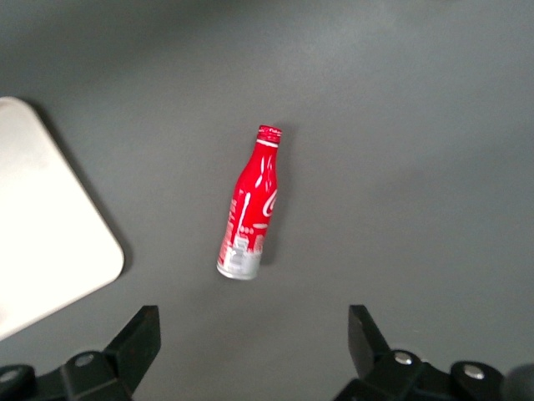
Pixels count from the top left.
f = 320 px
true width of the bottle seen at (254, 192) (mm)	50
viewer distance to the red cap seen at (271, 134) (mm)	376
the bottle seen at (254, 192) measured length (mm)	189
the bottle seen at (254, 192) range from camera (mm)	377
